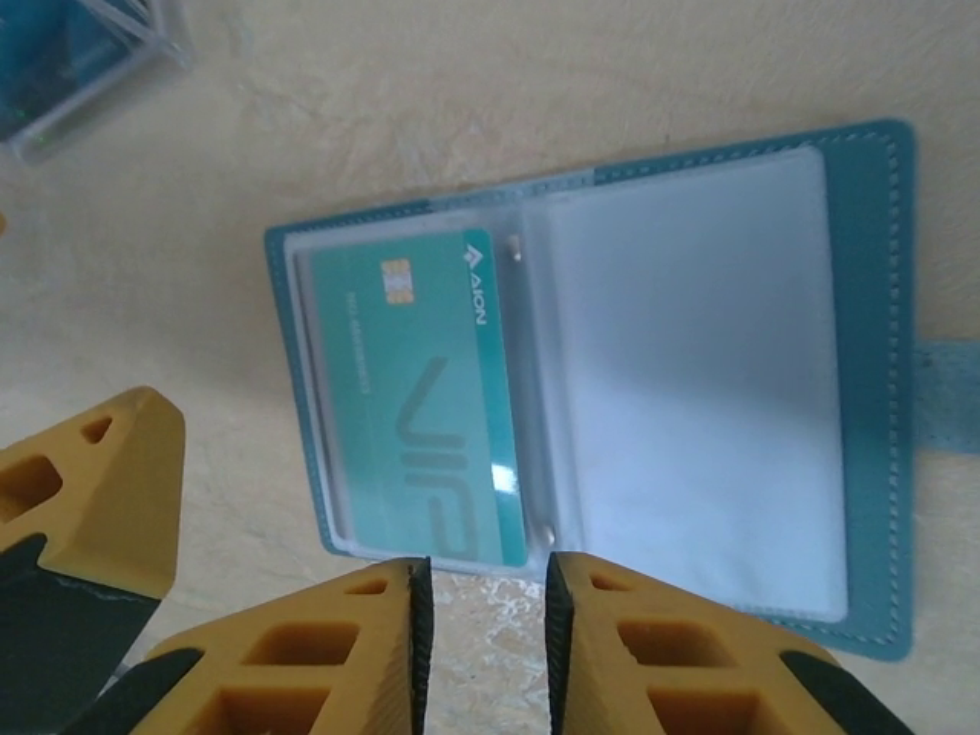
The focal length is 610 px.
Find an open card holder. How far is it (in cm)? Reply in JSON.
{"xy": [865, 383], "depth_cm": 11.5}
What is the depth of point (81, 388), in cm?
25.0
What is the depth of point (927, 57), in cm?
10.6
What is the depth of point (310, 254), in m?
0.17
